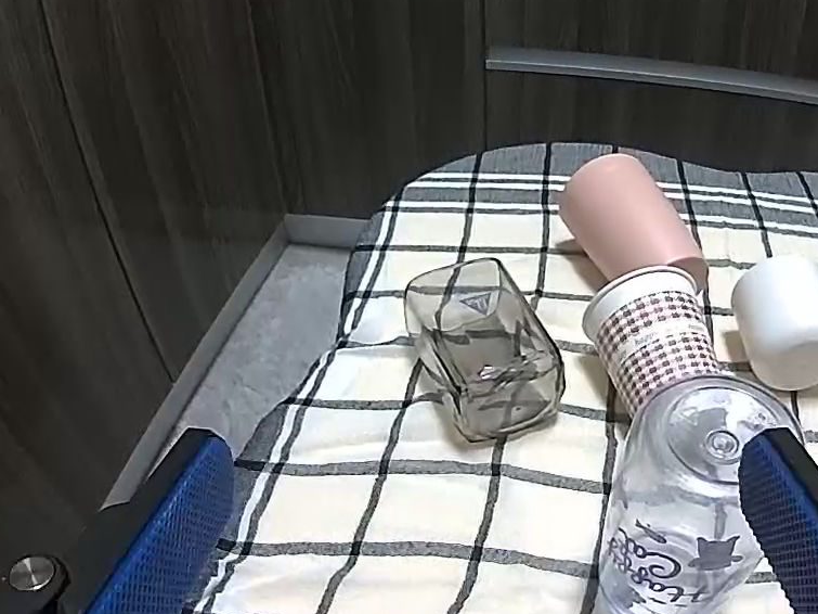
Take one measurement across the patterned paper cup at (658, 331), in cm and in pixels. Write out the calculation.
Actual size ≈ 6.5 cm
Opposite edges: (601, 360), (702, 310)
Size in pixels = sqrt((702 - 601)^2 + (360 - 310)^2) = 113 px
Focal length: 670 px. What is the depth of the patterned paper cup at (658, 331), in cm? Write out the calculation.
Distance = focal length * actual size / size in pixels = 670 * 6.5 / 113 = 38.5 cm
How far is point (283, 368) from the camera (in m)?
1.049
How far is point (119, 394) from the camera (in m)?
0.764
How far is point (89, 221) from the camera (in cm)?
68.6
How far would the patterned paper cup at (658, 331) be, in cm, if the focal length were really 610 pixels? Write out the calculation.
Distance = focal length * actual size / size in pixels = 610 * 6.5 / 113 = 35.1 cm
